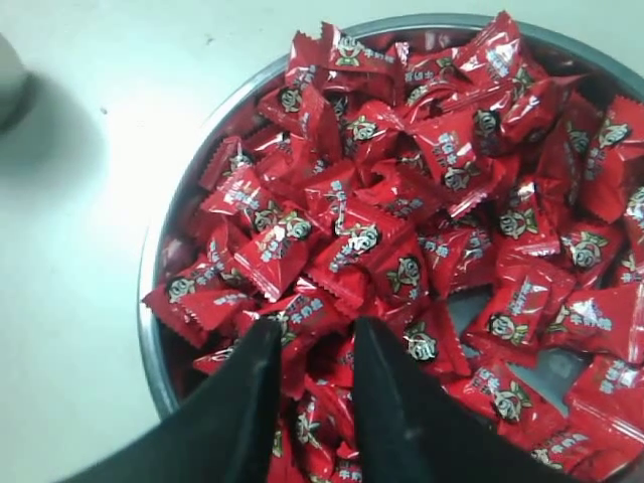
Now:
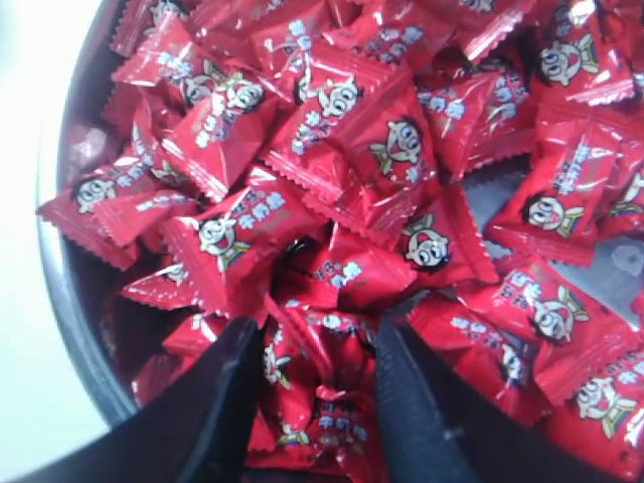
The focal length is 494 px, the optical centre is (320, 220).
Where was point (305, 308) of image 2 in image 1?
[332, 386]
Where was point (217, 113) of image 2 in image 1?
[279, 239]
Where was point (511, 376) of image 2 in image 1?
hidden
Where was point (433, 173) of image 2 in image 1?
[426, 293]
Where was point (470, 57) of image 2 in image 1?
[452, 215]
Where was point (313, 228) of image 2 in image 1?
[341, 326]
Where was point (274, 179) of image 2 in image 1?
[314, 288]
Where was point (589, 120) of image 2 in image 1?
[530, 266]
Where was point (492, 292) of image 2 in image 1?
[466, 382]
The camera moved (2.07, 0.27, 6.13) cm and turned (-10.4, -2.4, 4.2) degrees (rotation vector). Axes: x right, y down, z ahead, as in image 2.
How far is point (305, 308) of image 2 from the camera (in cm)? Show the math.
Same point in image 1: (332, 386)
Lens distortion: small
Corrected for the turn = (332, 386) rotated by (10.4, 2.4, -4.2) degrees = (360, 289)
Shift in x = 360 - 305 = 55 px
Pixels from centre = 360 - 320 = 40 px
Depth = (focal length × move right - pixels from centre × move ahead) / shift = (494 × 2.07 - 40 × 6.13) / 55 = (1022.58 - 245.2) / 55 = 777.38 / 55 = 14.1 cm
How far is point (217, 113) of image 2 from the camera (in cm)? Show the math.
Same point in image 1: (279, 239)
Lens distortion: small
Corrected for the turn = (279, 239) rotated by (10.4, 2.4, -4.2) degrees = (298, 151)
Shift in x = 298 - 217 = 81 px
Pixels from centre = 298 - 320 = -22 px
Depth = (focal length × move right - pixels from centre × move ahead) / shift = (494 × 2.07 - (-22) × 6.13) / 81 = (1022.58 - (-134.86)) / 81 = 1157.44 / 81 = 14.3 cm
